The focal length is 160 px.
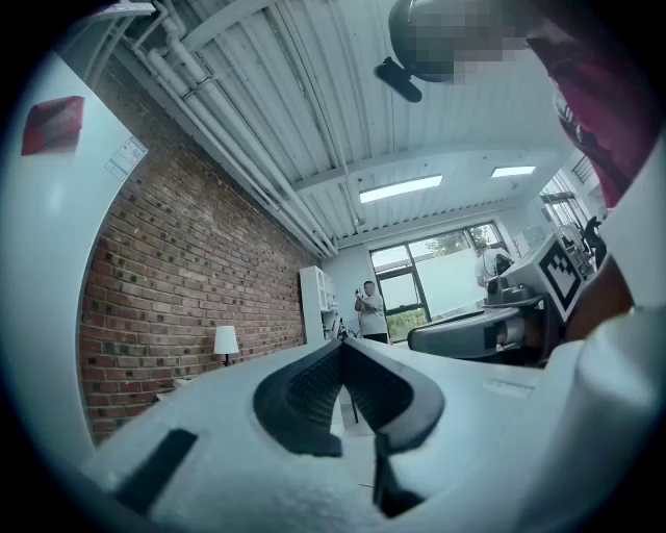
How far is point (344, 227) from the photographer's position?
328.2 centimetres

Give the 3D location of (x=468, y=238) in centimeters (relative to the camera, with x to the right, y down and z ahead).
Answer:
(313.8, -66.1, 308.2)

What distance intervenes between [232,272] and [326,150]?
1.75 meters

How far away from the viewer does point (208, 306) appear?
0.92 metres

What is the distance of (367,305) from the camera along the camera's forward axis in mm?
2491

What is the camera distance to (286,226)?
7.803ft

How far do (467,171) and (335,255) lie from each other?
3.15 m

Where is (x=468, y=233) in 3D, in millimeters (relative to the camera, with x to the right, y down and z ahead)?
(3163, -792, 3094)

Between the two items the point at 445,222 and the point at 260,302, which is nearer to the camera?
the point at 260,302

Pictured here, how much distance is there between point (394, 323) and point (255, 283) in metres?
2.87

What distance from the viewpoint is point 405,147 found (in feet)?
5.56

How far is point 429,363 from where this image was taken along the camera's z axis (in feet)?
0.22

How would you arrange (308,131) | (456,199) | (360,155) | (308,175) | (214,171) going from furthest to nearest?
(456,199) > (308,175) > (360,155) > (308,131) > (214,171)

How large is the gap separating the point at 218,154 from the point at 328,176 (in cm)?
130.0

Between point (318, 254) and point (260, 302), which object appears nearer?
point (260, 302)

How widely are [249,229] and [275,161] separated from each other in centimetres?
95.4

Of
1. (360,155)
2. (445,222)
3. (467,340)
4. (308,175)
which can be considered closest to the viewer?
(467,340)

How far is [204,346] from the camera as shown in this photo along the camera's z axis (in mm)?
791

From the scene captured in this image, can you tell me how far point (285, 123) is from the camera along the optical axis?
1.29m

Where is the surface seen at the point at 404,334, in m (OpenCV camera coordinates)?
(1.419, 1.445, 3.030)

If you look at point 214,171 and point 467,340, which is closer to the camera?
point 467,340

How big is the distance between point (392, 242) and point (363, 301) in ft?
5.63

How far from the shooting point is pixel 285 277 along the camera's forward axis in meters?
2.04
